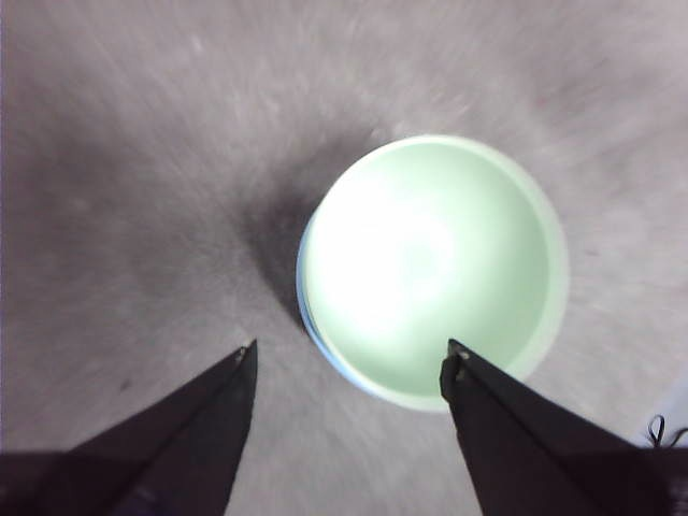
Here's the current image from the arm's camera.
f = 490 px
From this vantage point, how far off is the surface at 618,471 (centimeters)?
6.2 cm

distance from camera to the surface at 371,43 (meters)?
0.373 m

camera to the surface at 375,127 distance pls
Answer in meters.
0.359 m

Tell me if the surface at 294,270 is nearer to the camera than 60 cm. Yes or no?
Yes

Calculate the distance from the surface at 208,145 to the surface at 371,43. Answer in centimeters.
15.3 cm

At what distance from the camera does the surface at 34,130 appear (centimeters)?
28.3 cm

